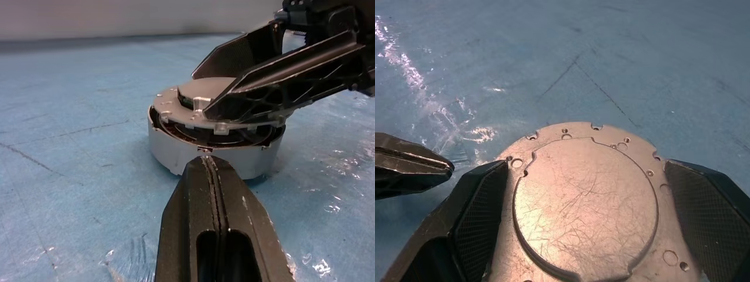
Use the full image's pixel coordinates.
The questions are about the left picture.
(1) Give me the depth of the motor housing at column 175, row 152. A rough figure will do.
Solution: approximately 13 centimeters
(2) i need the depth for the spot at column 294, row 235
A rough figure will do.
Solution: approximately 12 centimeters
(3) What distance is the spot at column 296, row 182 from the camera at? A rough figure will do.
Solution: approximately 15 centimeters
(4) what is distance of the spot at column 272, row 207 to the camera
A rough figure will do.
Solution: approximately 13 centimeters
(5) Is the spot at column 34, row 119 set back farther from the camera than the spot at column 193, row 220? (Y/N)
Solution: Y
